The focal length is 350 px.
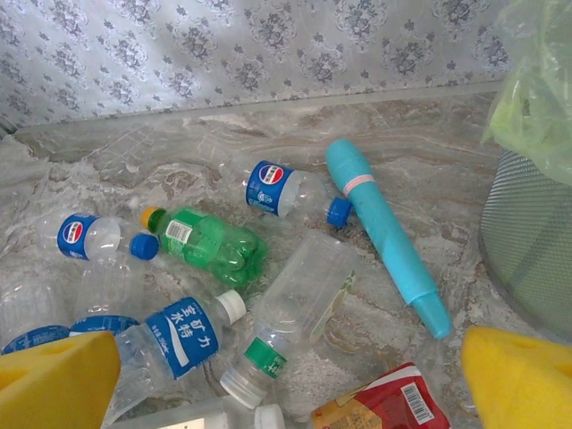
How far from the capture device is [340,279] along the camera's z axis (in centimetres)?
31.2

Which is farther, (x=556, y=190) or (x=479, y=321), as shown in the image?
(x=479, y=321)

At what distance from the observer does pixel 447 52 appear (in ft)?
1.505

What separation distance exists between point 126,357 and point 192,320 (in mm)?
59

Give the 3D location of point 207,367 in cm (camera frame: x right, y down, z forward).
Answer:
(-7.9, 15.2, 34.6)

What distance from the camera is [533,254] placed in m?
0.238

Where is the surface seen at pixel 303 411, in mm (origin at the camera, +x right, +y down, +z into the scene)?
(14, 174, 306)

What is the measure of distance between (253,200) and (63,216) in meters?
0.243

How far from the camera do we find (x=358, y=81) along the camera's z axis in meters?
0.514

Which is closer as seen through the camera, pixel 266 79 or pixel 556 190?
pixel 556 190

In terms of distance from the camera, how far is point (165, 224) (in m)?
0.383

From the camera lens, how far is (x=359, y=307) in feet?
1.127

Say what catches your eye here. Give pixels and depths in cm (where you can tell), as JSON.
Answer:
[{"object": "teal pen-like tube", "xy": [384, 232], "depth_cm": 34.5}, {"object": "green band", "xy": [265, 357]}]

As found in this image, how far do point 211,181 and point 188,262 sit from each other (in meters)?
0.144

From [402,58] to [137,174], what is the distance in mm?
416

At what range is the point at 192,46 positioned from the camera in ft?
1.646

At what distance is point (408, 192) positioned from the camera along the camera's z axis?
1.312 feet

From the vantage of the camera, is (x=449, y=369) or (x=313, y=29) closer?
(x=449, y=369)
